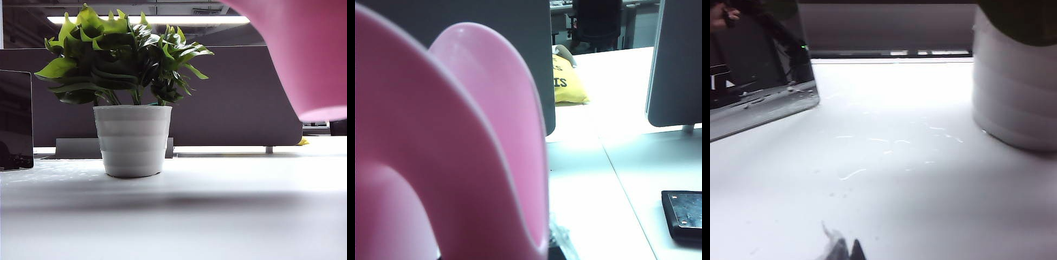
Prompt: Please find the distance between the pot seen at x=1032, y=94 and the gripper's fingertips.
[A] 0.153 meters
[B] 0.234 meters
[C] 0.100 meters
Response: B

